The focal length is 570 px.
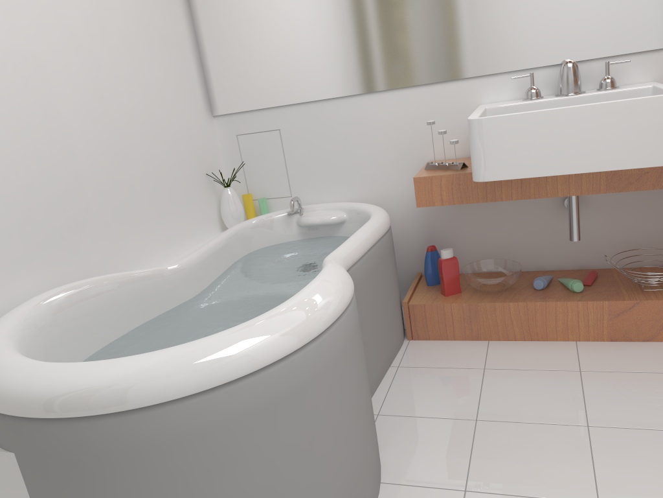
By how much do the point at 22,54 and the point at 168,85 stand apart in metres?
0.75

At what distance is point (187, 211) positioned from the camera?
2.60 m

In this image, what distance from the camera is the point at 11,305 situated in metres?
1.72

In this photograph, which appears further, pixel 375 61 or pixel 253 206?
pixel 253 206

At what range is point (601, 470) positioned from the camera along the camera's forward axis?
157 centimetres

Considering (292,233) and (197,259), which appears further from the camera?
(292,233)

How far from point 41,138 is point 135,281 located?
548 millimetres

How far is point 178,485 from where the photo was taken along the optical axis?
1158 millimetres

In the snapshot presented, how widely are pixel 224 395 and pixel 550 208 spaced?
71.6 inches

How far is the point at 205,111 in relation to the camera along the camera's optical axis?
278cm

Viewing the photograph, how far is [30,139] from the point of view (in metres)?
1.81

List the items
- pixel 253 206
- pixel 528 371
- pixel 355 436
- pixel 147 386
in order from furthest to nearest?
1. pixel 253 206
2. pixel 528 371
3. pixel 355 436
4. pixel 147 386

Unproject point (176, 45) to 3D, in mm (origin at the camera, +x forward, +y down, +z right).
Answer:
(2581, -915, -697)

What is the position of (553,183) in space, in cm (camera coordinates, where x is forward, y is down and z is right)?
(210, -24, 81)

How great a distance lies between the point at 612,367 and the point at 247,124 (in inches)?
75.1

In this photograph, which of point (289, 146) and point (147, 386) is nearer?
point (147, 386)

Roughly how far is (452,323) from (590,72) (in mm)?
1141

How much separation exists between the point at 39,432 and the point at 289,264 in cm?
131

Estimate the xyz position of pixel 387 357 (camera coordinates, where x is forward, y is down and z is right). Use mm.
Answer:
(2265, 428, 221)

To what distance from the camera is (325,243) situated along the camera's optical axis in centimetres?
258

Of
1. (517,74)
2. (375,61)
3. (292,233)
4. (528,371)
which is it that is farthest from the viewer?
(292,233)

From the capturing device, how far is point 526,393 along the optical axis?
197cm

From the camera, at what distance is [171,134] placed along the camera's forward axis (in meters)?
2.52
